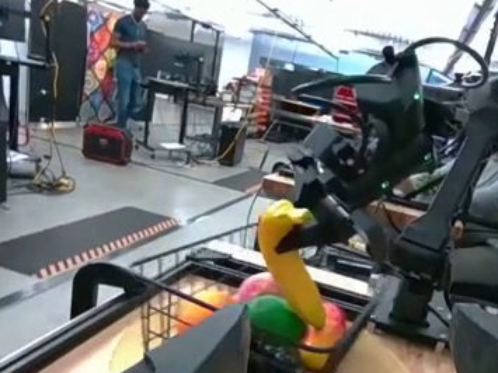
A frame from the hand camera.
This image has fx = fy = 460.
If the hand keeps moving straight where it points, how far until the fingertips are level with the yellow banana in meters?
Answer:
0.37
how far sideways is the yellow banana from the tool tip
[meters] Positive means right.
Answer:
-0.03
